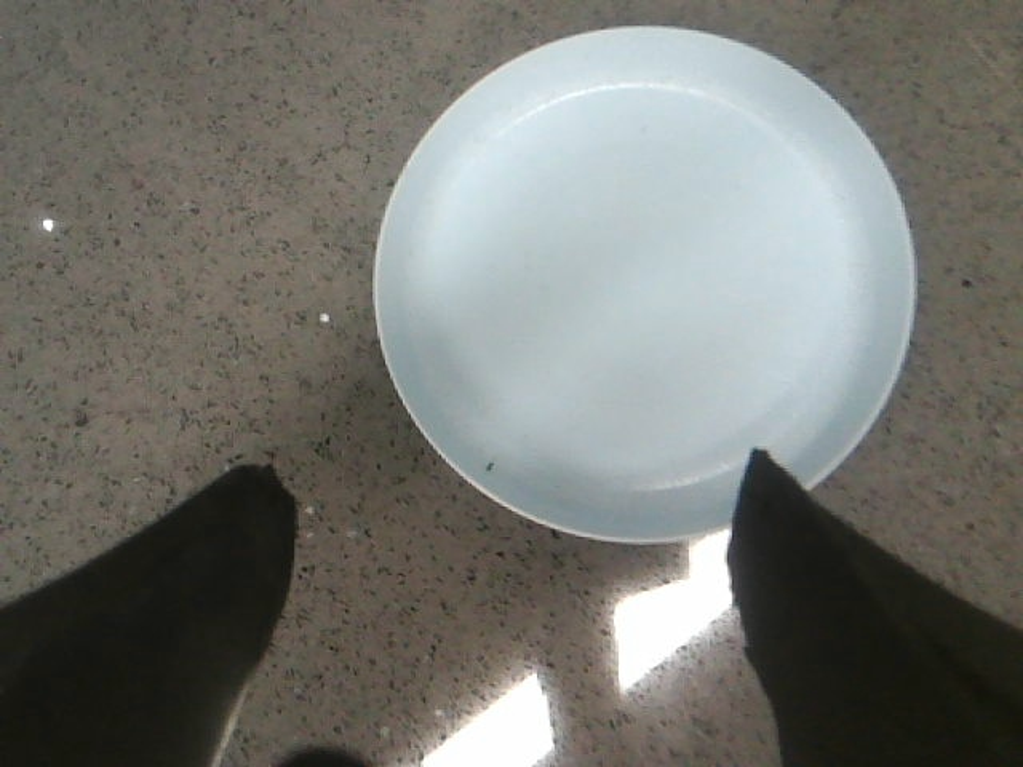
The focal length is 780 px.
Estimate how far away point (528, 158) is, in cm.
29.7
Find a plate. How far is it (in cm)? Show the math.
Position in the image: (640, 272)
Edges: (398, 392), (888, 171)
Span in pixels = √((888 − 398)² + (392 − 171)²) = 538 px
Physical span ≈ 18.4 cm
Distance from the camera = focal length × physical span ÷ span in pixels = 780 × 18.4 ÷ 538 = 26.7 cm
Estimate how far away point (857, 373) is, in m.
0.27
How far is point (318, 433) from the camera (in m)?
0.29
